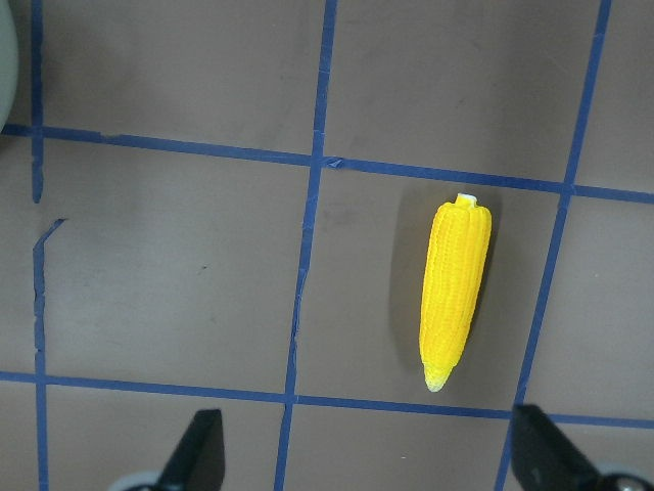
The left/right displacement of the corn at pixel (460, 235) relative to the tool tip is 9.9 centimetres to the right.
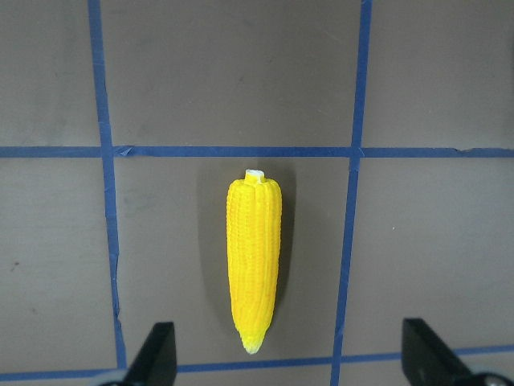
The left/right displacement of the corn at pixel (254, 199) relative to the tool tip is 1.6 centimetres to the left.
